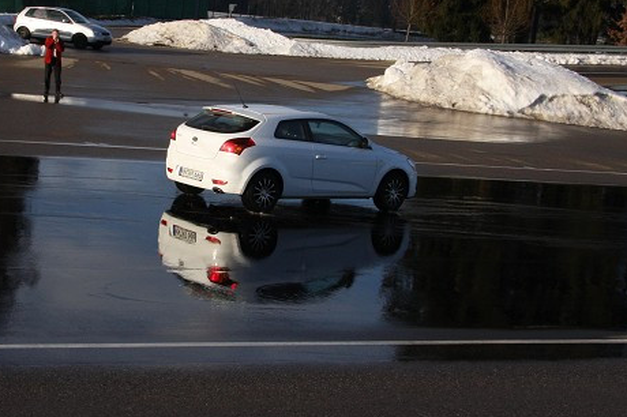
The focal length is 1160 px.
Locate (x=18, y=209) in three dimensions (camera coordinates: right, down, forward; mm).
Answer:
(-3803, 14, 14650)

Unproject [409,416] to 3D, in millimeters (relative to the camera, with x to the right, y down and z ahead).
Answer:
(673, 1470, 8355)

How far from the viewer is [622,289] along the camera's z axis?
14.0 m

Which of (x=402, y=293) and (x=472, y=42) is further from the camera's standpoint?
(x=472, y=42)

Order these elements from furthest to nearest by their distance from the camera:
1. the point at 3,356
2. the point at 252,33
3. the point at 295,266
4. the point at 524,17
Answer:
the point at 524,17 > the point at 252,33 > the point at 295,266 > the point at 3,356

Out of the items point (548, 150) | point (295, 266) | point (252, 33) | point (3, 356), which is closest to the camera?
point (3, 356)

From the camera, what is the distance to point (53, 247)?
12790 mm

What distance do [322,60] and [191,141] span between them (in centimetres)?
3820

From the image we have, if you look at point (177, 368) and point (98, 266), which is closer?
point (177, 368)

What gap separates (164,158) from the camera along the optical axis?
67.7ft

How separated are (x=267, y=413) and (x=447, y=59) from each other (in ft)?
107

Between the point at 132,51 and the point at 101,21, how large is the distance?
2692 cm

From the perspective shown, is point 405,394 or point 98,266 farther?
point 98,266

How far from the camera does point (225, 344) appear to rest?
9791 mm

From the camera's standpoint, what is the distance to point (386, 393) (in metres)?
8.89

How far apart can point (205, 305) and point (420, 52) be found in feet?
155

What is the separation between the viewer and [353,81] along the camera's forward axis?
43.6 m

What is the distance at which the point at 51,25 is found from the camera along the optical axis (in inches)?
1843

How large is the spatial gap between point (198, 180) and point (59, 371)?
25.2 feet

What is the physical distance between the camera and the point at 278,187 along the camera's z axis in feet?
53.1

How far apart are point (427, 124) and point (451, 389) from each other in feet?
74.6

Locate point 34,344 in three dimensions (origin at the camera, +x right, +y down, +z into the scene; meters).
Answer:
(-2.23, 1.09, 9.13)

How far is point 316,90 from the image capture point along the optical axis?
38066mm
